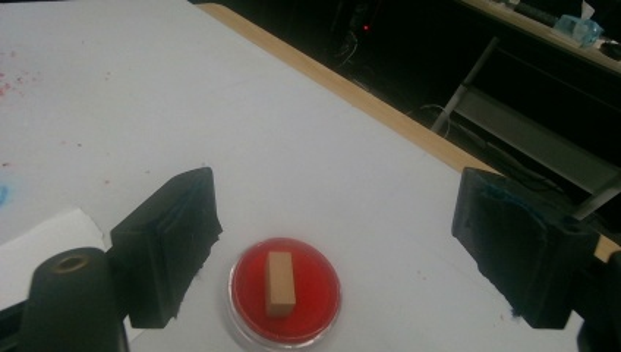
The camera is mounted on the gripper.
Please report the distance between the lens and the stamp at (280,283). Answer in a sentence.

It's about 7.6 inches away.

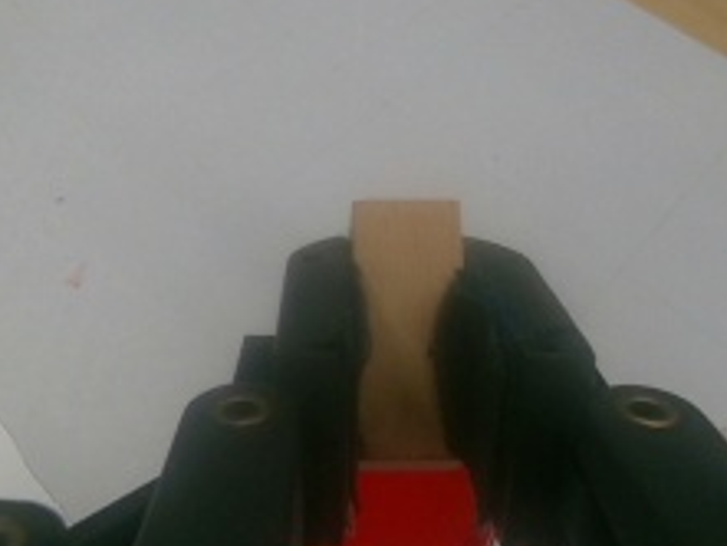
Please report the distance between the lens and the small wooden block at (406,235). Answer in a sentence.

It's about 3.8 inches away.

